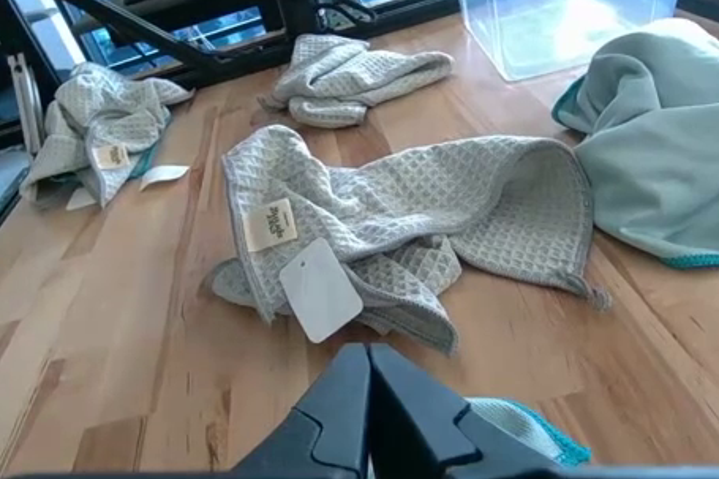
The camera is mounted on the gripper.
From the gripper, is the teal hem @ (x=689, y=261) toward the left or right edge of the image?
Right
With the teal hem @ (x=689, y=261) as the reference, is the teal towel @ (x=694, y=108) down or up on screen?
Up
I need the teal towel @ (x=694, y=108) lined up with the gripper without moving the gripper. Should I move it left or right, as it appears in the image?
Left
